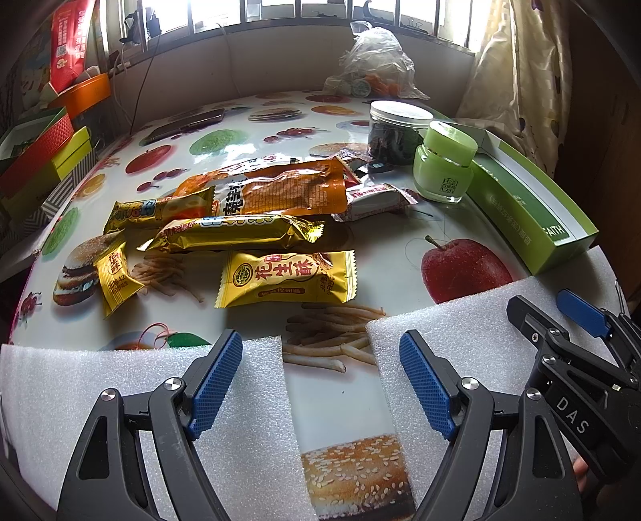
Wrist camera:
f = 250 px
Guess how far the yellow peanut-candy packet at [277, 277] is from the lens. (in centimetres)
13cm
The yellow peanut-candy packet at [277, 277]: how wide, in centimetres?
3cm
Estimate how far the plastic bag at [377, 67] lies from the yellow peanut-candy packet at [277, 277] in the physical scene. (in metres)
0.55m
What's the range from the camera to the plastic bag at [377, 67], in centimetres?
40cm
